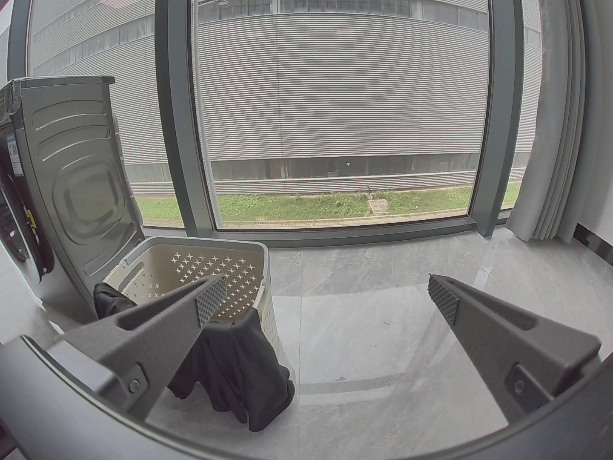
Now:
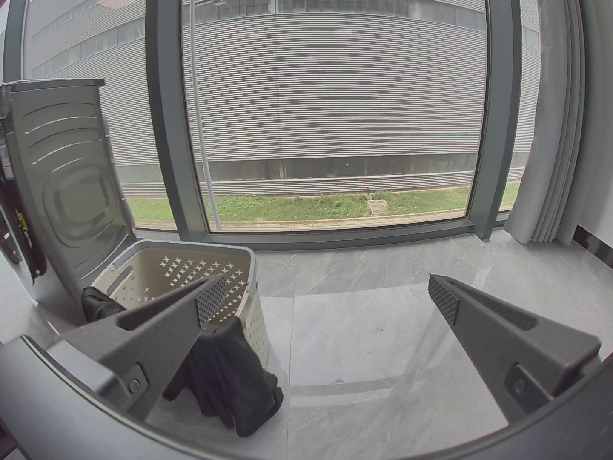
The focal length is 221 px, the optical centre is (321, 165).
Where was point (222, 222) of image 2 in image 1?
[224, 221]
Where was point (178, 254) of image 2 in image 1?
[189, 249]
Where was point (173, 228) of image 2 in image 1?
[179, 226]
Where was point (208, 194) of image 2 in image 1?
[212, 193]
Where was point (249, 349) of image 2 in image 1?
[265, 341]
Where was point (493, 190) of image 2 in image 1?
[494, 189]
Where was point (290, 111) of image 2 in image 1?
[298, 110]
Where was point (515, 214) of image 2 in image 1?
[516, 213]
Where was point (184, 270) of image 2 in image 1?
[196, 266]
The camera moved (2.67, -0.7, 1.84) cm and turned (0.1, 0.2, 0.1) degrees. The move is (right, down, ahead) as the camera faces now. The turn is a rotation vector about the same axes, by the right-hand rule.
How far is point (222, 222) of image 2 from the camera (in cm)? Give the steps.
In image 1: (224, 221)
Lens distortion: too large to triangulate
Estimated depth ≈ 103.6 cm
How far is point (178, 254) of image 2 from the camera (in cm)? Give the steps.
In image 1: (189, 249)
Lens distortion: too large to triangulate
Estimated depth ≈ 50.7 cm
